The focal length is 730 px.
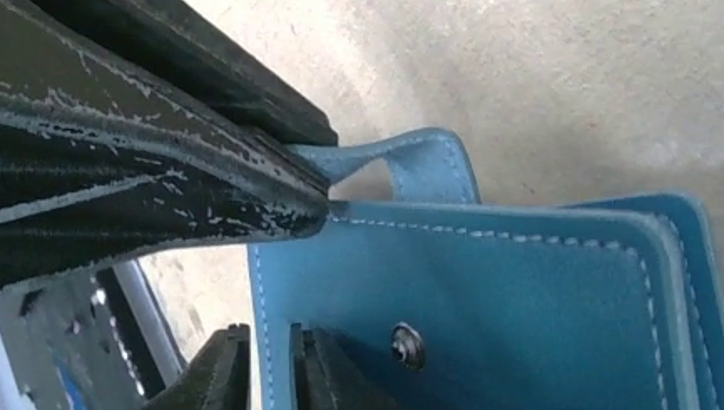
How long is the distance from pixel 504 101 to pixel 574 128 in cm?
1.5

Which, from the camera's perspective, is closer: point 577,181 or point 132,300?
point 577,181

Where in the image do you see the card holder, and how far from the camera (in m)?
(530, 305), 0.104 m

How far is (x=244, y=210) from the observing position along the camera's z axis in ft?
0.385

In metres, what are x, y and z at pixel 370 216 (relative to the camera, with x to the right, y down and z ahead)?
(0.001, 0.002, 0.124)

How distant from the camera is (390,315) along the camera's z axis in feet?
0.408

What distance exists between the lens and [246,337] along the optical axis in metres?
0.130

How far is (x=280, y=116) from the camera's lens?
0.124m

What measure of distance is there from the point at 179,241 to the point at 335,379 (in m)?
0.037

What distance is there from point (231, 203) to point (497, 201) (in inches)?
2.12

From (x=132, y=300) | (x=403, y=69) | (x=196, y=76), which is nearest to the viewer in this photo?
(x=196, y=76)

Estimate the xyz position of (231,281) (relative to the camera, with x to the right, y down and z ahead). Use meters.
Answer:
(-0.040, 0.023, 0.216)

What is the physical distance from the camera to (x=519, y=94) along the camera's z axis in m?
0.135

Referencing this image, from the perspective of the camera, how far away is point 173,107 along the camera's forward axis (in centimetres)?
9.7

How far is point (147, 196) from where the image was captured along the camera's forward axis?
110mm

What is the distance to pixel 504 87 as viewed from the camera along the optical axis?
138 millimetres

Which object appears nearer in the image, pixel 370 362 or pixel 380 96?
pixel 370 362
